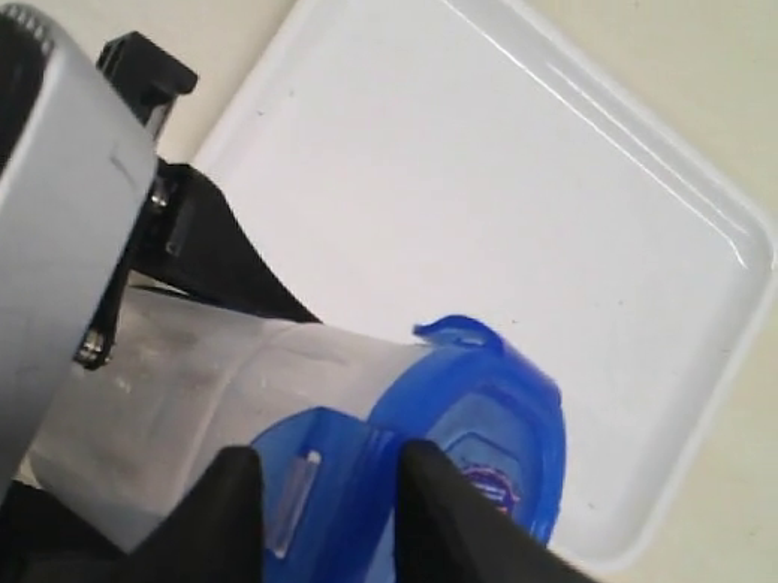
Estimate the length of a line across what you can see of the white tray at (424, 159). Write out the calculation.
Actual size ≈ 26.0 cm
Opposite edges: (274, 40), (705, 420)
Size in the image = √((705 - 274)² + (420 - 40)²) = 575 px
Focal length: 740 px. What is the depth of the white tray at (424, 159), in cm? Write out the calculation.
Distance from the camera = focal length × actual size / size in the image = 740 × 26.0 / 575 = 33.5 cm
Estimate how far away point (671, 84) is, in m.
0.347
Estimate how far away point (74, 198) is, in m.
0.104
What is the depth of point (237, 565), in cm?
9.3
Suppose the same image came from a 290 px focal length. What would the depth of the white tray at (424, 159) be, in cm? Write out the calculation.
Distance from the camera = focal length × actual size / size in the image = 290 × 26.0 / 575 = 13.1 cm
